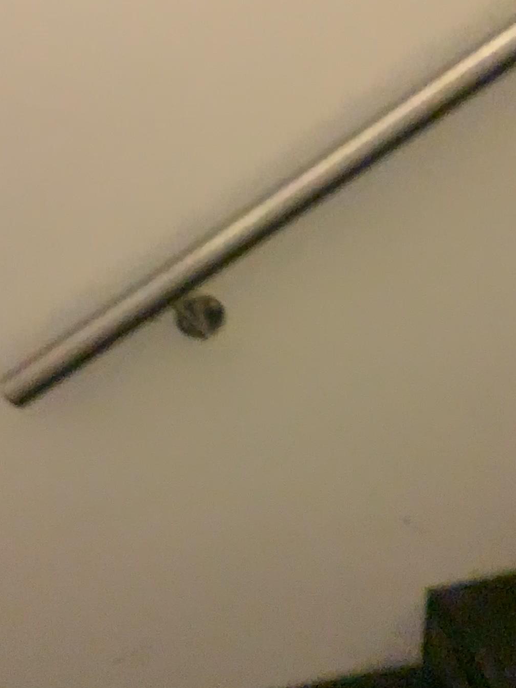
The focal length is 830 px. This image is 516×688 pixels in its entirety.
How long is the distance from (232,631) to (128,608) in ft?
0.59

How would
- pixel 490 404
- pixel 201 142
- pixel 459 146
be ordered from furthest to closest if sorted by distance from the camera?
pixel 490 404
pixel 459 146
pixel 201 142

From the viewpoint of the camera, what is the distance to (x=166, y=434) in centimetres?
110

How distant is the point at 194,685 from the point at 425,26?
105 centimetres

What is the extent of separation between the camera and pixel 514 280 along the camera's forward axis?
1089 millimetres

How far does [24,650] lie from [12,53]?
0.85 metres

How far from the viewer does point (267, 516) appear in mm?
1213

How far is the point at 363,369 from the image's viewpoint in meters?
1.11

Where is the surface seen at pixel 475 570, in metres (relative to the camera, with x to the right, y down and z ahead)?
(0.35, 0.37, 1.38)

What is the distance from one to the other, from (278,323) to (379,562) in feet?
1.57

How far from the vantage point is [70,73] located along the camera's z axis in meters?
0.85

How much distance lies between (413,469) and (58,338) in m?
0.57

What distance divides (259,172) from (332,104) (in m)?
0.11

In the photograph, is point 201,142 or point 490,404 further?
point 490,404

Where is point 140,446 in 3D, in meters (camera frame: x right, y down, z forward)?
(-0.15, 0.13, 1.10)

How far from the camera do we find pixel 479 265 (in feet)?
3.50

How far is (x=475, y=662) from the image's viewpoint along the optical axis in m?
1.23

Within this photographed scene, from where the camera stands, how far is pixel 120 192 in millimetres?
923

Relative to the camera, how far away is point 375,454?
120 cm

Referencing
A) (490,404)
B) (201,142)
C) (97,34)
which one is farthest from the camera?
(490,404)

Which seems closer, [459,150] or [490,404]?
[459,150]

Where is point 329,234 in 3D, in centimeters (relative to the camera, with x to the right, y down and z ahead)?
(9, -13, 101)
